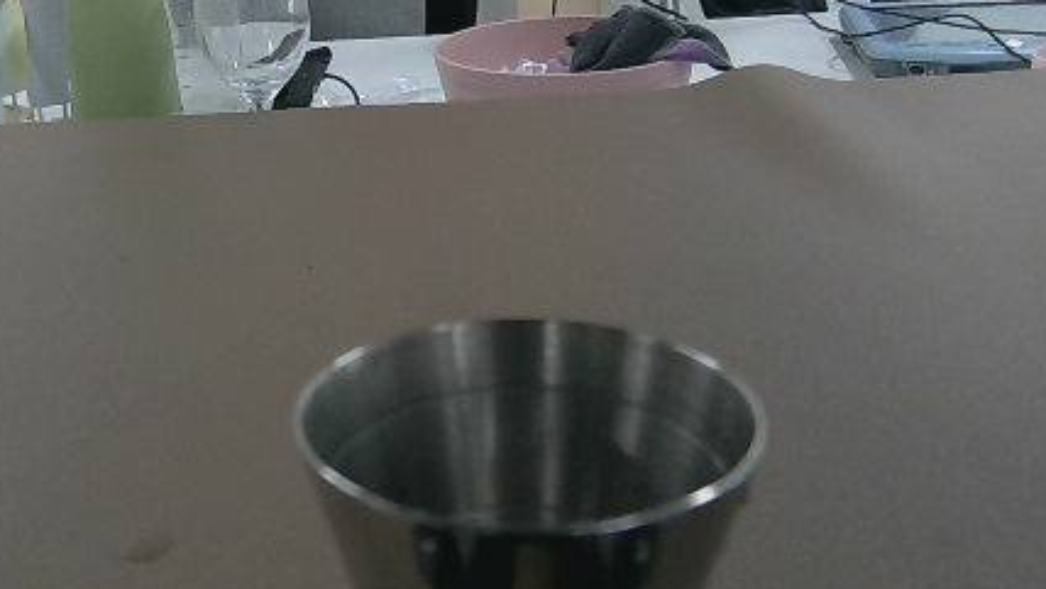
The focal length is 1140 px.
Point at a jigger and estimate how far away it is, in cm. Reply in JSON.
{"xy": [526, 480], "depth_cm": 14.5}
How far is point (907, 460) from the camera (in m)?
0.314
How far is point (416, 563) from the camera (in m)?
0.127
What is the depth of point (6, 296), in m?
0.451
